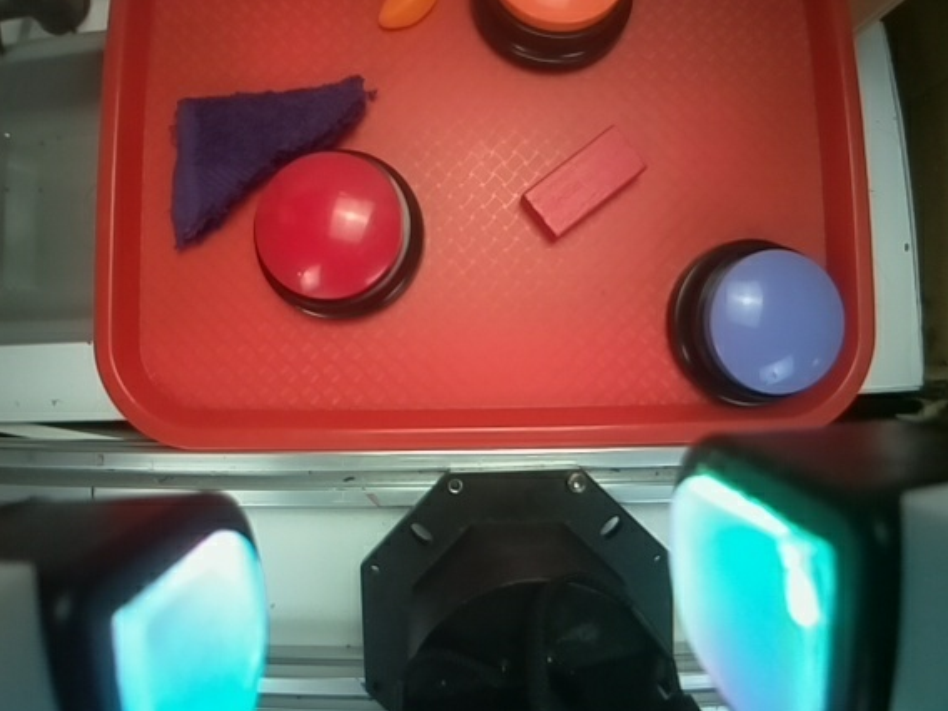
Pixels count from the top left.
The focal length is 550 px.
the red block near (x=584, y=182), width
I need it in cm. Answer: 2.9 cm.
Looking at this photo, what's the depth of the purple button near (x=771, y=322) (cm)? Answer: 25.7 cm.
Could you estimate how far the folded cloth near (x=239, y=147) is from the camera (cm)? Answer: 28.1 cm.
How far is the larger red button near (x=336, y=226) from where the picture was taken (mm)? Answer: 251 mm.
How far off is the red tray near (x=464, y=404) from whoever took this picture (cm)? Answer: 28.5 cm.
